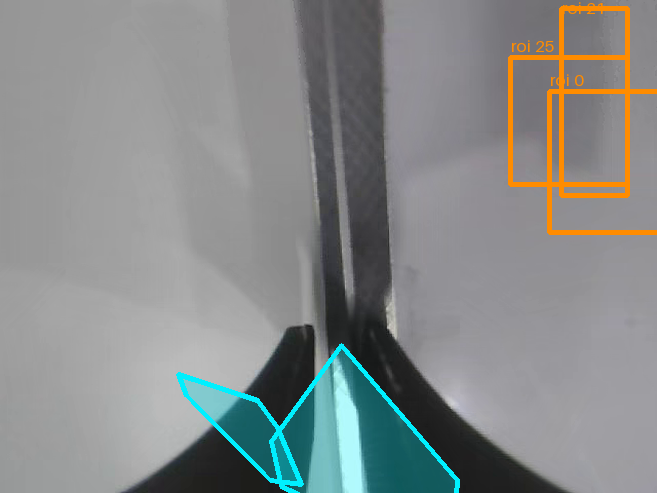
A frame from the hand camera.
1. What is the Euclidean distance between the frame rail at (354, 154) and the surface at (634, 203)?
74mm
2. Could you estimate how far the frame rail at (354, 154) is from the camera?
119mm
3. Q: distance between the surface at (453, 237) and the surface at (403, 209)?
16mm
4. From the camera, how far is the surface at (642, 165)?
128mm
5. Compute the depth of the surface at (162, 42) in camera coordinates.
118mm
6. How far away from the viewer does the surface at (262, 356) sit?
140mm
